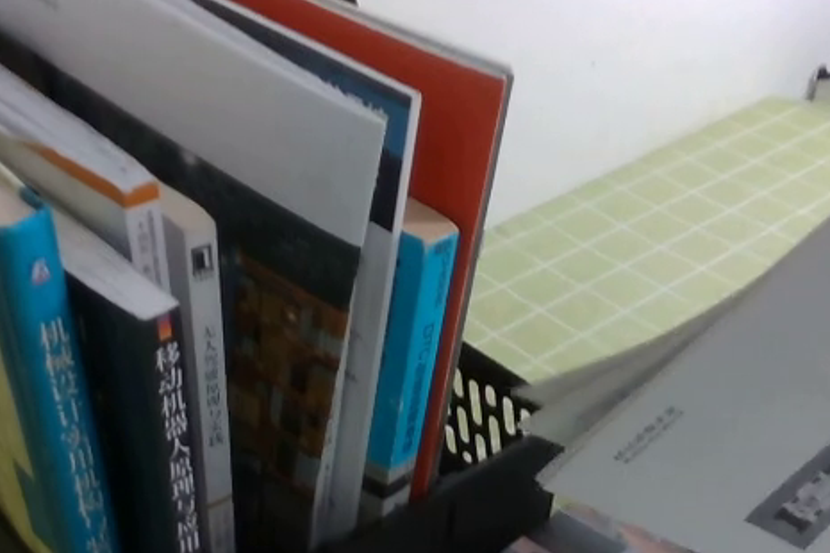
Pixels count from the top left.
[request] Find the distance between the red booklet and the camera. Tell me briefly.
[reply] The red booklet is at a depth of 37.8 cm.
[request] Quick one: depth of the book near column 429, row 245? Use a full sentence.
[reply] The image puts the book near column 429, row 245 at a depth of 38.6 cm.
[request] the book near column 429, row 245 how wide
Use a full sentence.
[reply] The breadth of the book near column 429, row 245 is about 2.0 cm.
